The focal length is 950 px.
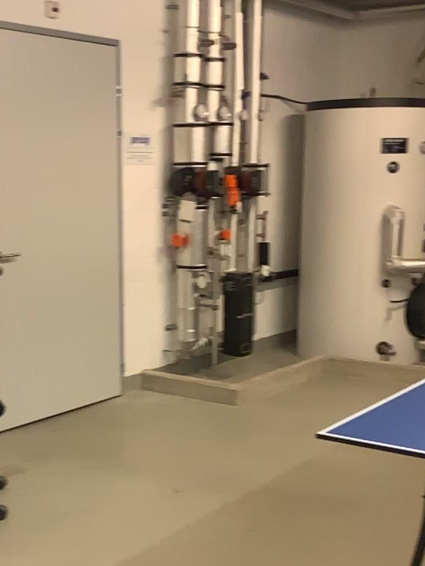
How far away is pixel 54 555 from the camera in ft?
11.9

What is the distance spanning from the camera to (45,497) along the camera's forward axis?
4287mm

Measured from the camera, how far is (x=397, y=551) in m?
3.77

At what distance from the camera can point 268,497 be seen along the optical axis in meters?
4.33

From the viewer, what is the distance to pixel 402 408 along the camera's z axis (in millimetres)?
3048
